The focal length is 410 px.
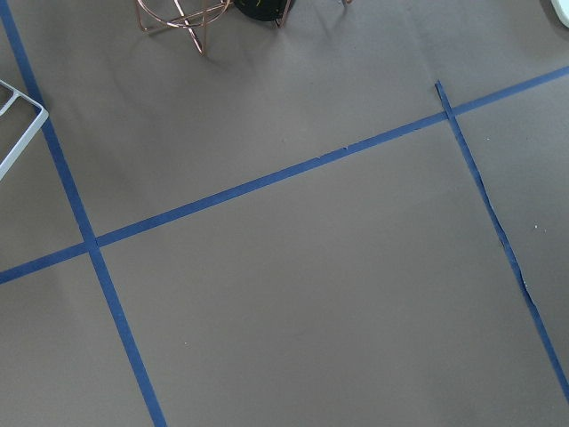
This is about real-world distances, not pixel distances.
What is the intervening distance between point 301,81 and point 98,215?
246mm

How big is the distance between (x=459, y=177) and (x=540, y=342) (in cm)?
20.6

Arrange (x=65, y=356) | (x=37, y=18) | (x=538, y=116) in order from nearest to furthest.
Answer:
1. (x=65, y=356)
2. (x=37, y=18)
3. (x=538, y=116)

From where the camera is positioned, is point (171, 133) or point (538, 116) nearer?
point (171, 133)

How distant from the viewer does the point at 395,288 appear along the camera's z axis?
0.43m

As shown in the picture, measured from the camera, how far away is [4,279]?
361mm

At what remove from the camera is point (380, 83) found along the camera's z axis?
1.511 ft

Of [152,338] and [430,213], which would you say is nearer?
[152,338]

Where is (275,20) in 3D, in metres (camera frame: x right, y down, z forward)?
(-0.010, -0.209, 0.441)

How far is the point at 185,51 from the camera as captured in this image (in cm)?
41.9

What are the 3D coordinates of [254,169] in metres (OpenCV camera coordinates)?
(-0.031, -0.047, 0.419)

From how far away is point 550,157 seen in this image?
49.3 cm

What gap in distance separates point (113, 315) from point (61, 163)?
14.8cm

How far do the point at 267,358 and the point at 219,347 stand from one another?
0.05 meters

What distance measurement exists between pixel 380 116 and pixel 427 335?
0.24 metres

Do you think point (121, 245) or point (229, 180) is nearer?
point (121, 245)

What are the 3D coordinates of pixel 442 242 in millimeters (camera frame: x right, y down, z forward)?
(172, 29, 452)

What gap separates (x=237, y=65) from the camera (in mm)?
429

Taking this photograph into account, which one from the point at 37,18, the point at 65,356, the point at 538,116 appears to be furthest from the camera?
the point at 538,116

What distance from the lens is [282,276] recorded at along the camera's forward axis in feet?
1.35

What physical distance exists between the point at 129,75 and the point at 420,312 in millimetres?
382

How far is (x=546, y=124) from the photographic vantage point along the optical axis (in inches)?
19.62

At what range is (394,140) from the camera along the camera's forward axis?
17.95 inches
